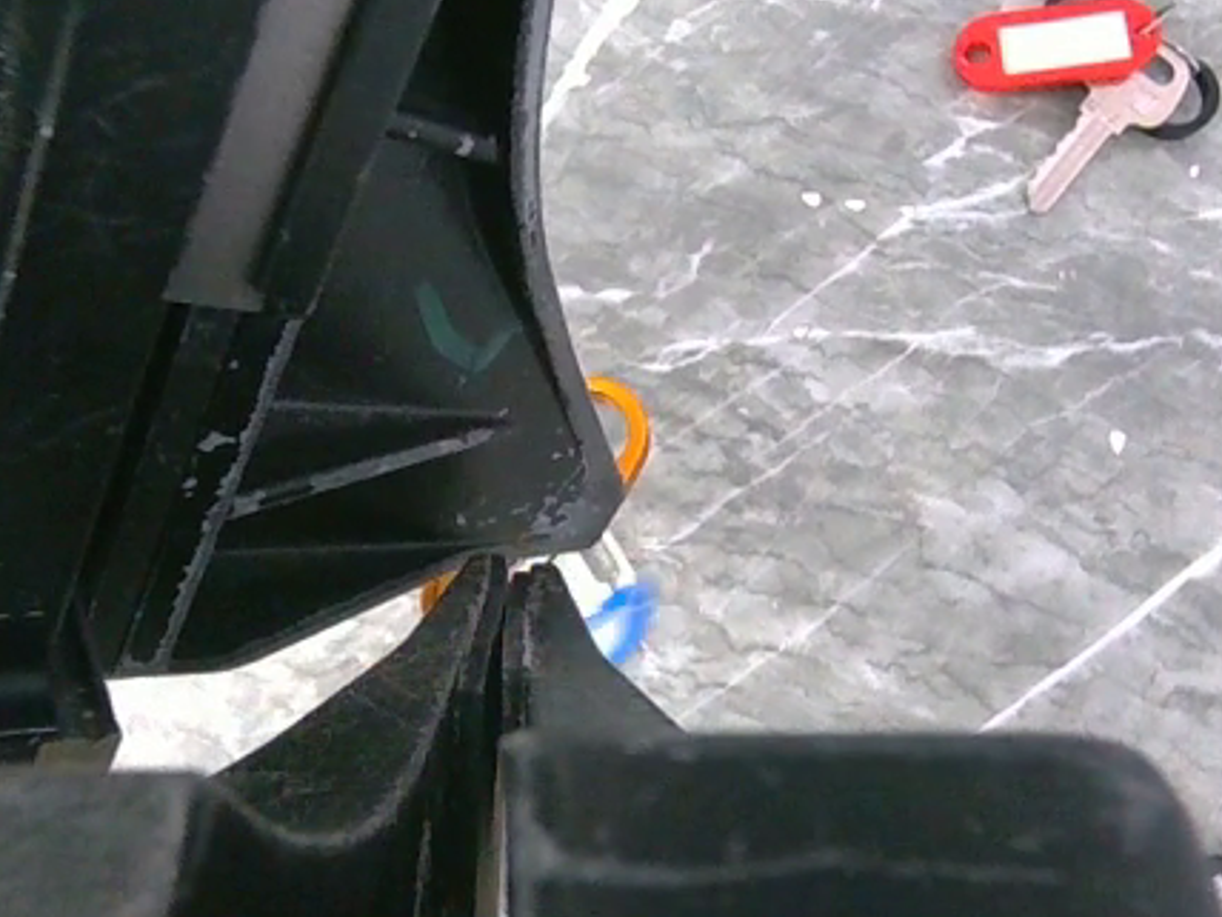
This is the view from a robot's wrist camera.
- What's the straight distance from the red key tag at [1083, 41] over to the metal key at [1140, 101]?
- The red key tag at [1083, 41] and the metal key at [1140, 101] are 0.8 inches apart.
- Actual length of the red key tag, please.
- From one end to the other, the red key tag is roughly 1.9 inches.
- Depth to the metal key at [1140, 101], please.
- The distance from the camera to the metal key at [1140, 101] is 10.9 inches.
